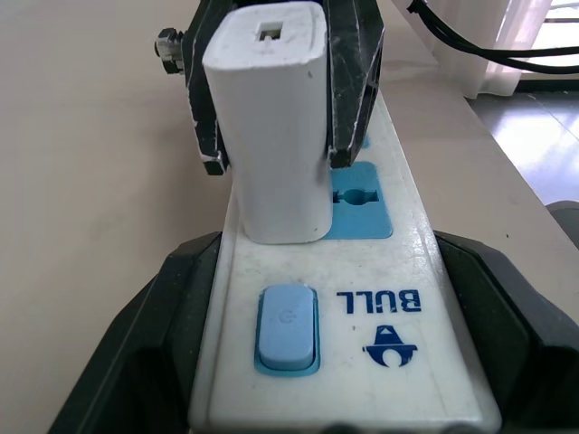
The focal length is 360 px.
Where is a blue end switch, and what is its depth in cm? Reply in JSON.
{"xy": [287, 328], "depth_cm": 7.2}
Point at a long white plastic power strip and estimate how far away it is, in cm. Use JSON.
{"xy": [398, 272], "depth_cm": 8.3}
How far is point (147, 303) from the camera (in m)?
0.068
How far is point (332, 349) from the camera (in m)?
0.073
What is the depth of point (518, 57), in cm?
21.2
